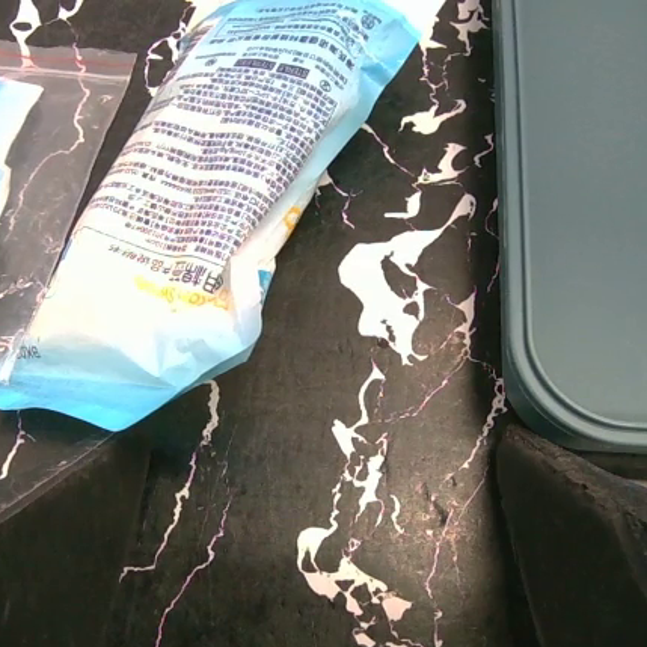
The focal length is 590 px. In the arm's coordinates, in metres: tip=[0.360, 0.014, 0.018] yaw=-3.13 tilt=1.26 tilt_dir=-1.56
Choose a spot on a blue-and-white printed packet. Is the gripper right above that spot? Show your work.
Blue-and-white printed packet: at (202, 196)
Going straight down, the gripper lands at: (319, 447)
Gap right in the image: about -0.028 m
Gap up in the image: about 0.055 m
Image right, in the arm's axes = (cos(yaw), sin(yaw)) = (cos(-3.13), sin(-3.13)) = (-1.000, -0.012)
Image up, in the arm's axes = (-sin(yaw), cos(yaw)) = (0.012, -1.000)
Move = gap right * image right + gap up * image up = -0.028 * (-1.000, -0.012) + 0.055 * (0.012, -1.000) = (0.029, -0.055) m
Goal = tip + move = (0.360, 0.014) + (0.029, -0.055) = (0.389, -0.041) m
Distance to move = sqrt(0.029^2 + (-0.055)^2) = 0.062 m
Lined up (within 0.02 m)? 0.062 >= 0.02, so no
